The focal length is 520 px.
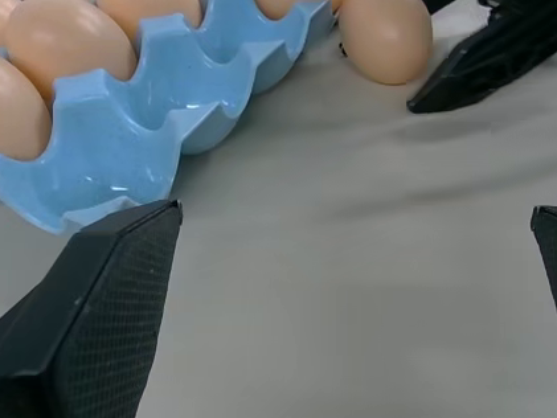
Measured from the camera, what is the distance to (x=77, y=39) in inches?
7.24

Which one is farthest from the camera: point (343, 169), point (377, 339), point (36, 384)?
point (343, 169)

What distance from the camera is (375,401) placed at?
0.430ft

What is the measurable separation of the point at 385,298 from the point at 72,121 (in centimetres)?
11.4

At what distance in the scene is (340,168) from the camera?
0.673 ft

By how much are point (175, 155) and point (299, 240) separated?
52mm

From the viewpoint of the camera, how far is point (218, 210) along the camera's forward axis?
195 mm

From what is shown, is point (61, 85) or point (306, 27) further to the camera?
point (306, 27)

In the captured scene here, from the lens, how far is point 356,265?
167mm

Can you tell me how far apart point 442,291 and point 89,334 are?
0.115m

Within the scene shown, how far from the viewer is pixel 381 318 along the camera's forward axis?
150mm

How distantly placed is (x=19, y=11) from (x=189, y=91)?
0.063 metres

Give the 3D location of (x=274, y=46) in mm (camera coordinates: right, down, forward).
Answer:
(-1, -65, 206)

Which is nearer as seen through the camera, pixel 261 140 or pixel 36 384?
pixel 36 384

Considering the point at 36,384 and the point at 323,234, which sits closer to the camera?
the point at 36,384

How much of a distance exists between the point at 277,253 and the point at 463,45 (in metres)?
0.123

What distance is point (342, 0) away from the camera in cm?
24.7

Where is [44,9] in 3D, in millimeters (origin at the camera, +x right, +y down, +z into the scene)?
(-80, -69, 183)

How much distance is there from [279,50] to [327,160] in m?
0.049

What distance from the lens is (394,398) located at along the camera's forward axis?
0.429 ft

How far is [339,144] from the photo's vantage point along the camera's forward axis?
0.217 metres

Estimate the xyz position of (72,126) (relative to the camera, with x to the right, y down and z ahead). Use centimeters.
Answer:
(-6.6, -2.7, 17.2)

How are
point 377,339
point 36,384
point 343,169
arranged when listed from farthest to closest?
point 343,169, point 377,339, point 36,384
